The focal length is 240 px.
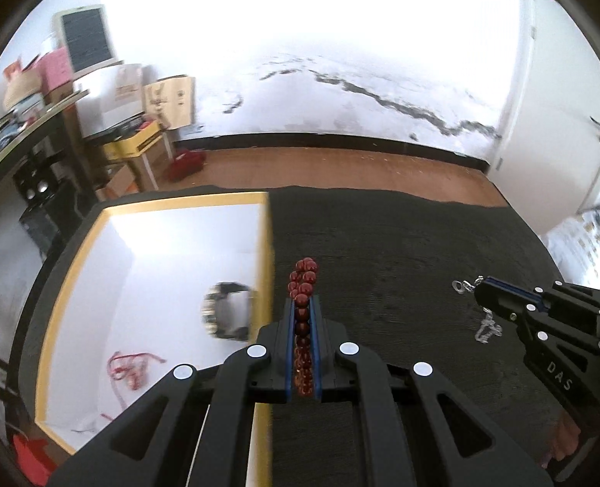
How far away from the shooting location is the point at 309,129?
1.42m

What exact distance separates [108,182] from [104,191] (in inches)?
2.14

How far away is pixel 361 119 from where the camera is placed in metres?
1.34

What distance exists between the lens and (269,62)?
1.08 meters

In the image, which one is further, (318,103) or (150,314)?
(318,103)

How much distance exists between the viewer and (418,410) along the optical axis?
0.05 meters

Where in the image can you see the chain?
(488, 329)

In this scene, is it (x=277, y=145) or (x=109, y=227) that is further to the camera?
(x=277, y=145)

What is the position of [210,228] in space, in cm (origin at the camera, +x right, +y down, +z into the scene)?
(-11.6, -1.9, 29.1)

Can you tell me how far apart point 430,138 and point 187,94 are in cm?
165.3

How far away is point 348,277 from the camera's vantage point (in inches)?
12.36

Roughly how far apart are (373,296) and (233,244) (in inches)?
7.97

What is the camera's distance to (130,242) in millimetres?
301

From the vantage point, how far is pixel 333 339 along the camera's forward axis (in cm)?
8.9

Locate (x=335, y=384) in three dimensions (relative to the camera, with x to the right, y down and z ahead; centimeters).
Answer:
(1.2, 4.6, 6.7)

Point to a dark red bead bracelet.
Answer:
[303, 282]

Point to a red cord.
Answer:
[130, 367]

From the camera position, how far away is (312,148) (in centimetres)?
149.7

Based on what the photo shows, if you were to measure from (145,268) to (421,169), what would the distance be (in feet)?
5.27

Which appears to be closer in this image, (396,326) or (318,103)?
(396,326)
